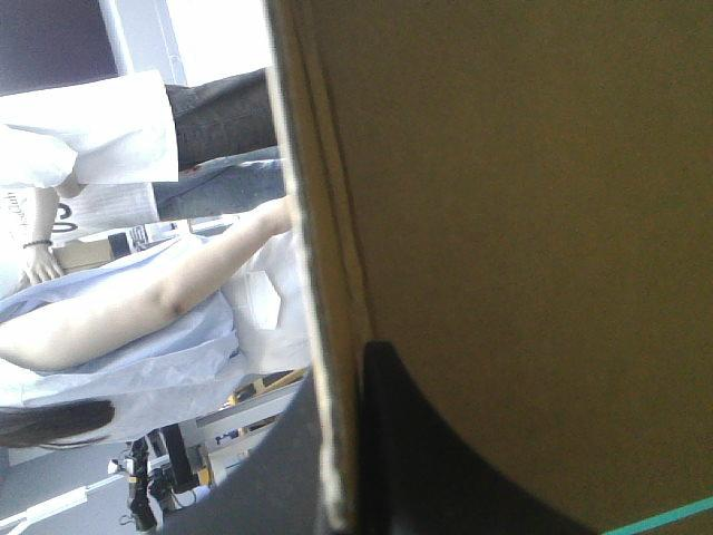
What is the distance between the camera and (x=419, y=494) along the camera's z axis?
0.065 metres

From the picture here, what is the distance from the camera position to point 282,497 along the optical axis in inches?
2.57

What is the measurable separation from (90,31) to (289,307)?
3.414 meters

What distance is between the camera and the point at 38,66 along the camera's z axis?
3637mm

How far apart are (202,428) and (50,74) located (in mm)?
2941

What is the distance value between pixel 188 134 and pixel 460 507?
1.225m

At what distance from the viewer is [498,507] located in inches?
2.44

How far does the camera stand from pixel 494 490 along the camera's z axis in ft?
0.217

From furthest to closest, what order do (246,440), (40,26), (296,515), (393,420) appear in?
1. (40,26)
2. (246,440)
3. (393,420)
4. (296,515)

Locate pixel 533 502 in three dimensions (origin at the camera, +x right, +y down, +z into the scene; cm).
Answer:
(2.1, 3.0, 6.3)

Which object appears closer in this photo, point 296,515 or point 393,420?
point 296,515

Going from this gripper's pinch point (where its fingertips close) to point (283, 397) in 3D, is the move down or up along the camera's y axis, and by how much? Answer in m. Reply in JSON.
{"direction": "down", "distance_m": 0.535}

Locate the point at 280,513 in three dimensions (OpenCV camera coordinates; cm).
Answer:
(-0.8, 3.0, 6.2)

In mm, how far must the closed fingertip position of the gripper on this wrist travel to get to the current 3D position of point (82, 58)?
4243

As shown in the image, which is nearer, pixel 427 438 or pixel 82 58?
pixel 427 438

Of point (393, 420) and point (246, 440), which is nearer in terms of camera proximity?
point (393, 420)

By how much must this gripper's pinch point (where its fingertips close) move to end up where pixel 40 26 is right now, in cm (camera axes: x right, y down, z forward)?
(-200.0, -140.7, 345.5)

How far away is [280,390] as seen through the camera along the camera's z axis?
79.54 inches

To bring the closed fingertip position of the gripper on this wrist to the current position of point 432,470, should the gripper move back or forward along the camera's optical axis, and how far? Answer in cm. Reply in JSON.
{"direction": "back", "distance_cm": 4.9}

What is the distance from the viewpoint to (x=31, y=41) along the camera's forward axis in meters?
3.575

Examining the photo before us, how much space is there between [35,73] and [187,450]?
9.789 ft

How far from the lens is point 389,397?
0.301 feet

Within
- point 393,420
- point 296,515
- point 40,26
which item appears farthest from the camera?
point 40,26

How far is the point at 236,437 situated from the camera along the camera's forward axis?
77.59 inches

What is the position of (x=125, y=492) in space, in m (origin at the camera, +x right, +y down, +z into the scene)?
(-0.874, 0.973, 2.148)

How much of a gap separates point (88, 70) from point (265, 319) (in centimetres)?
337.7
